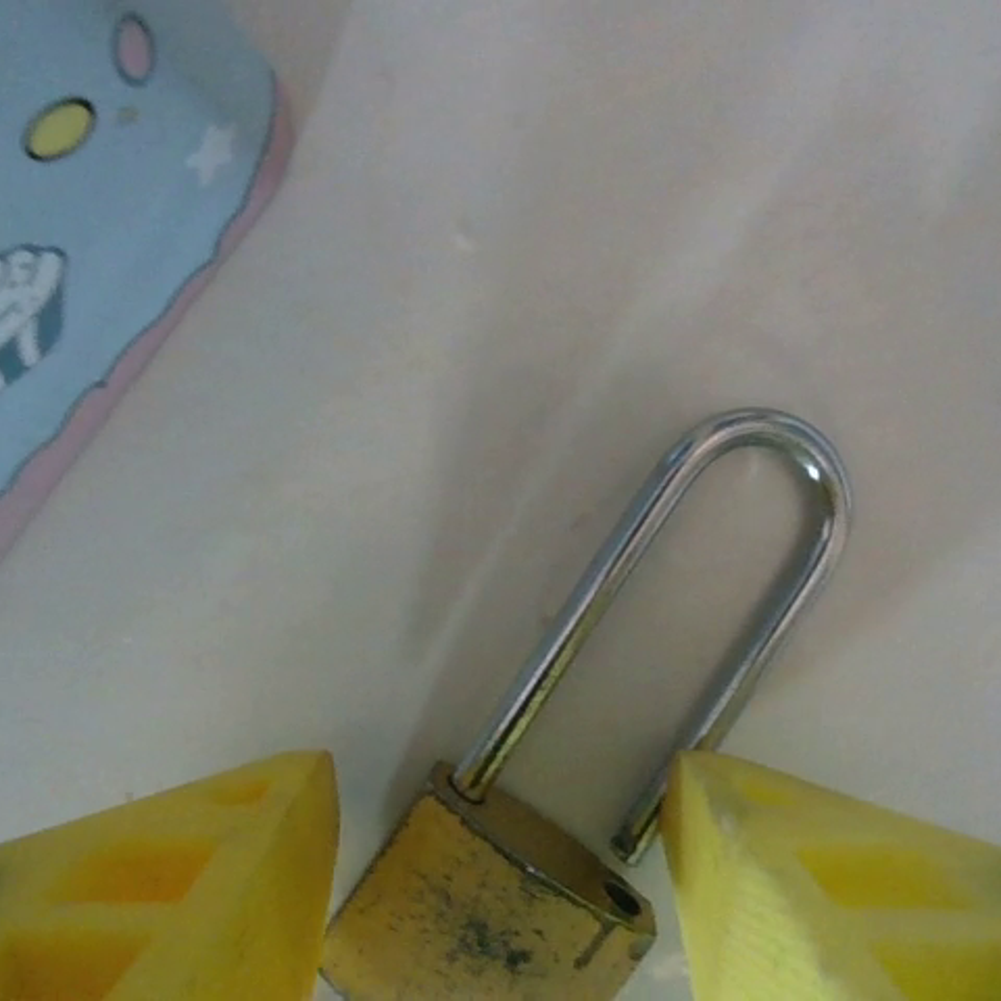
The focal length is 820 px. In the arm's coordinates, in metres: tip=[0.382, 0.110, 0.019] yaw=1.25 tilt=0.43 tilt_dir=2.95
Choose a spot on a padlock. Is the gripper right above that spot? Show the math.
Padlock: at (497, 922)
Spot straight below the gripper: (510, 780)
Offset right in the picture ≈ -0.001 m
Offset up in the picture ≈ -0.014 m
Picture right, in the arm's axes = (cos(yaw), sin(yaw)) = (cos(1.25), sin(1.25)) = (0.315, 0.949)
Picture up, in the arm's axes = (-sin(yaw), cos(yaw)) = (-0.949, 0.315)
Move = offset right × picture right + offset up × picture up = -0.001 × (0.315, 0.949) + (-0.014) × (-0.949, 0.315) = (0.013, -0.005) m
Target = tip + move = (0.382, 0.110) + (0.013, -0.005) = (0.395, 0.105) m
Length of the move = √(0.013² + (-0.005)²) = 0.014 m
Lined up (within 0.02 m)? 0.014 < 0.02, so yes
